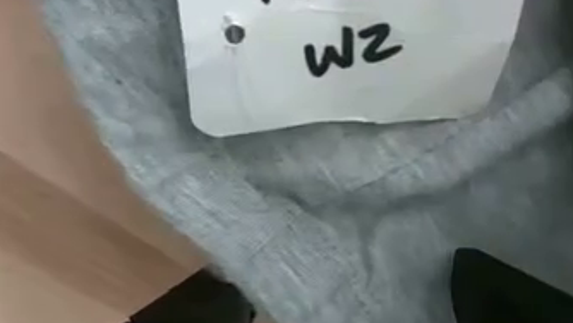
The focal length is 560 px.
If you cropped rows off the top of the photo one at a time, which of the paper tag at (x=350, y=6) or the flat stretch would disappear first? The paper tag.
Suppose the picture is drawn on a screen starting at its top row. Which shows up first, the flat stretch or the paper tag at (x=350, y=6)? The paper tag.
